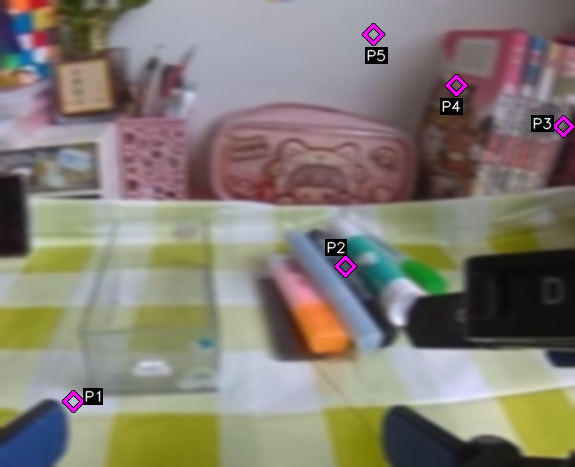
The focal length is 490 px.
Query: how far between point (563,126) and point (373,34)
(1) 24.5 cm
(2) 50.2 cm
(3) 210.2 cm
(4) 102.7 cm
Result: (1)
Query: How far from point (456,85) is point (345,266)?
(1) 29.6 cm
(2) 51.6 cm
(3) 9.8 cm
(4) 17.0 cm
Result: (1)
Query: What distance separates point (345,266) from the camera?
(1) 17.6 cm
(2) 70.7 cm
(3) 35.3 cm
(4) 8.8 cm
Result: (3)
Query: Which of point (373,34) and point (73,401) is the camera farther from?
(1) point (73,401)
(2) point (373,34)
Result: (2)
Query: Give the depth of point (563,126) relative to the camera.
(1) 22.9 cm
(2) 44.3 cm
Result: (2)
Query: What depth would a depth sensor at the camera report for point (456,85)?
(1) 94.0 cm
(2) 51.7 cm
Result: (2)
